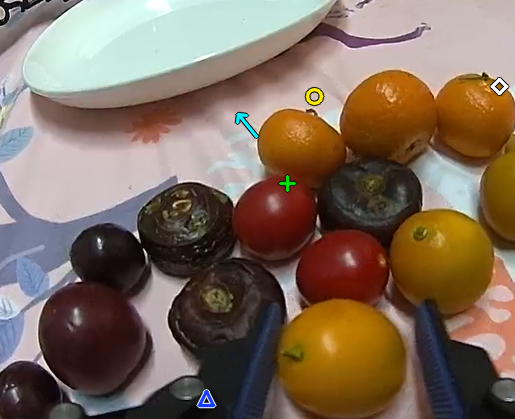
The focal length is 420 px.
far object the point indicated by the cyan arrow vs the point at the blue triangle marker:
the point indicated by the cyan arrow
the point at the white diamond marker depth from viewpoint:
163 mm
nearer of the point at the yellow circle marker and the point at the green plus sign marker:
the point at the green plus sign marker
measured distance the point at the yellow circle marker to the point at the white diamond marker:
104 mm
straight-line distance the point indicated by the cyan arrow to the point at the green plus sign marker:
89 mm
